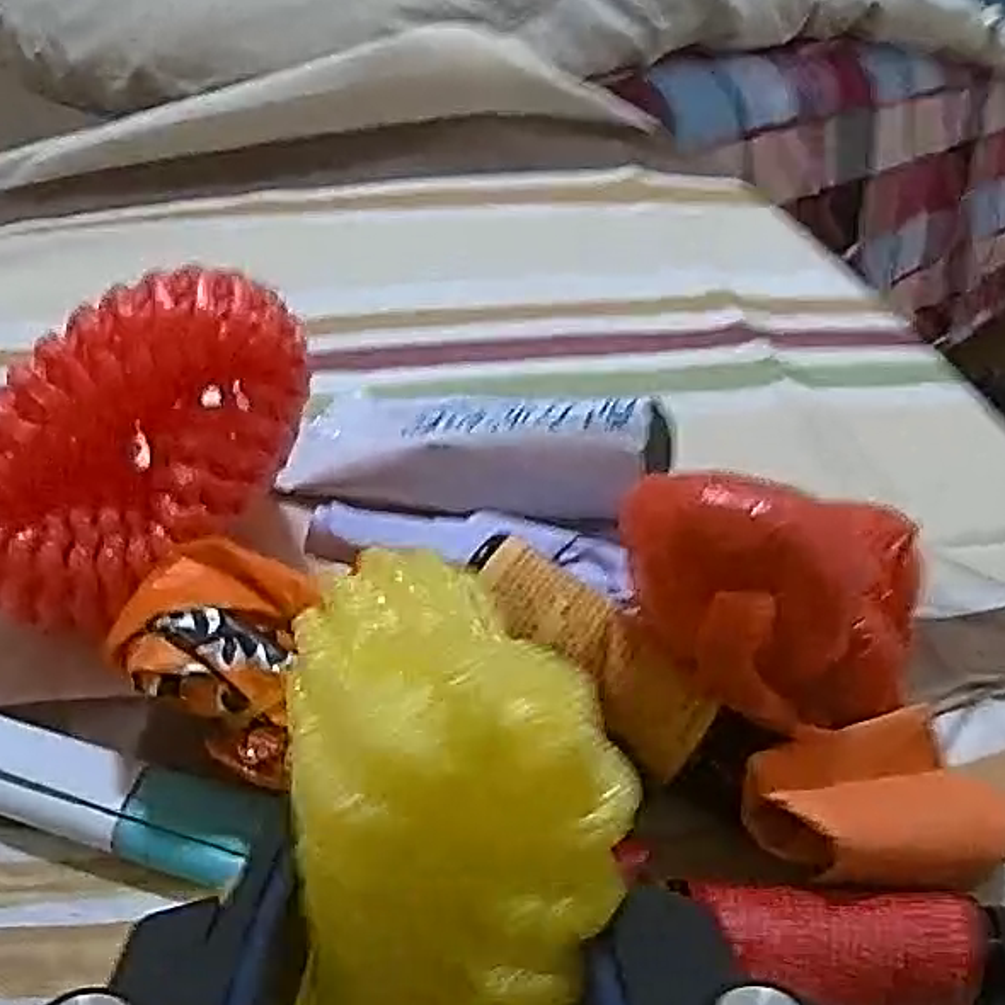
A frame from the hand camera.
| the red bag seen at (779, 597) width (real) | 0.037 metres. |
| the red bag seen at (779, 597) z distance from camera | 0.155 metres. |
